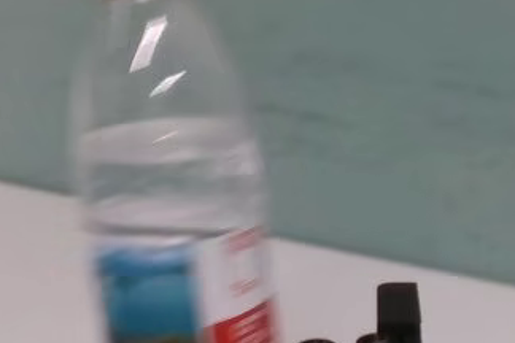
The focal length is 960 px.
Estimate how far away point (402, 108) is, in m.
0.626
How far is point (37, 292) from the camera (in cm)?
63.1
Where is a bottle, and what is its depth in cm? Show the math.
Position in the image: (167, 158)
Edges: (90, 235), (262, 218)
Span in the image = sqrt((262 - 90)^2 + (235 - 218)^2) = 173 px
Real span: about 5.8 cm
Depth = focal length * real span / span in the image = 960 * 5.8 / 173 = 32.2 cm
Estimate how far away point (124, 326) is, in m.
0.326
